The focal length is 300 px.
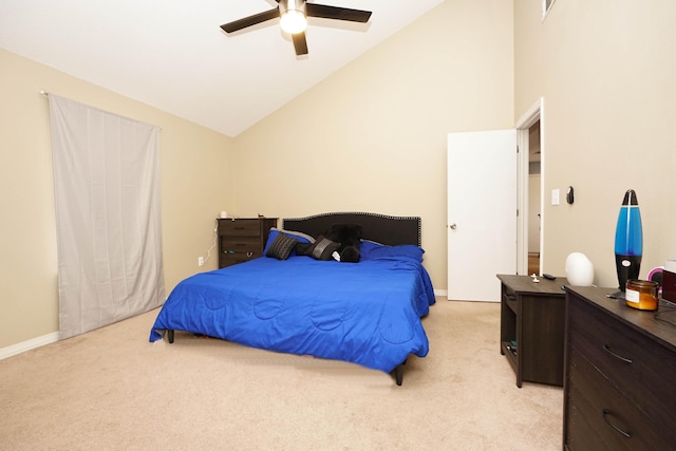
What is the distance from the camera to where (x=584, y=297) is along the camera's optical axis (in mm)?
1112

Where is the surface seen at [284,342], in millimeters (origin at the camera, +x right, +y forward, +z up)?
(-368, 2064, -809)

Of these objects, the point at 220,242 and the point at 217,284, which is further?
the point at 220,242

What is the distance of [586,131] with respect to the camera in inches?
72.9

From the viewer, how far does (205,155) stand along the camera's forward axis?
4.19 meters

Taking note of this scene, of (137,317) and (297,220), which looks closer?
(137,317)

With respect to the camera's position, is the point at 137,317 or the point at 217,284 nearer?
the point at 217,284

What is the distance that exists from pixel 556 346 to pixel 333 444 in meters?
1.41

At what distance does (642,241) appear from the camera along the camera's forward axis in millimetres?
1318

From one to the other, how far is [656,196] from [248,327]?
7.73ft

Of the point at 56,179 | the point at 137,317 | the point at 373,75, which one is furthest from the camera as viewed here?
the point at 373,75

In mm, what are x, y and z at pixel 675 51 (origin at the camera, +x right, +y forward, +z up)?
(1320, 1171, 682)

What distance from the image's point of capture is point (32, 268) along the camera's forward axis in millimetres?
2453

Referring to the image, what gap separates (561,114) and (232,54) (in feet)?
10.1

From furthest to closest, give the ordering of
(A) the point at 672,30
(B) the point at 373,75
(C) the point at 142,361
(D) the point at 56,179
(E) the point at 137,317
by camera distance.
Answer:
(B) the point at 373,75 > (E) the point at 137,317 > (D) the point at 56,179 > (C) the point at 142,361 > (A) the point at 672,30

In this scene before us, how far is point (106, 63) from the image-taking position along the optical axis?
270 centimetres

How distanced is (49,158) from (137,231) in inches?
38.9

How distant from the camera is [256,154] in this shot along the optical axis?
15.1 feet

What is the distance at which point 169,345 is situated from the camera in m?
2.42

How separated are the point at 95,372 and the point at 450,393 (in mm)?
2328

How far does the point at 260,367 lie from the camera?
6.81 ft

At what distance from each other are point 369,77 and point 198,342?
3.70 metres

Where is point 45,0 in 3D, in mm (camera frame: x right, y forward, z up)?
(-2034, 2084, 1567)
